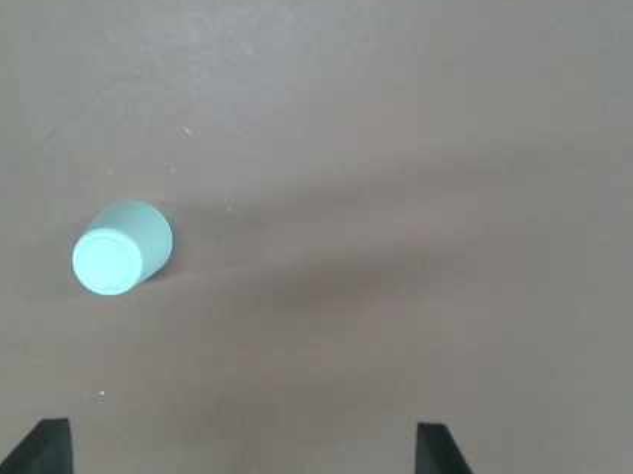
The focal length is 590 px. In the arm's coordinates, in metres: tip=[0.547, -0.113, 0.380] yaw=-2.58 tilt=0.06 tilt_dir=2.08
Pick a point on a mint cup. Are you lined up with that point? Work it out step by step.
Mint cup: at (121, 250)
Where the gripper would land: (274, 215)
Gap right in the image ~ -0.118 m
Gap up in the image ~ -0.012 m
Image right, in the arm's axes = (cos(yaw), sin(yaw)) = (cos(-2.58), sin(-2.58)) = (-0.846, -0.533)
Image up, in the arm's axes = (-sin(yaw), cos(yaw)) = (0.533, -0.846)
Move = gap right * image right + gap up * image up = -0.118 * (-0.846, -0.533) + (-0.012) * (0.533, -0.846) = (0.093, 0.073) m
Goal = tip + move = (0.547, -0.113) + (0.093, 0.073) = (0.640, -0.040) m
Length of the move = sqrt(0.093**2 + 0.073**2) = 0.118 m
Lined up (within 0.02 m)? 0.118 >= 0.02, so no
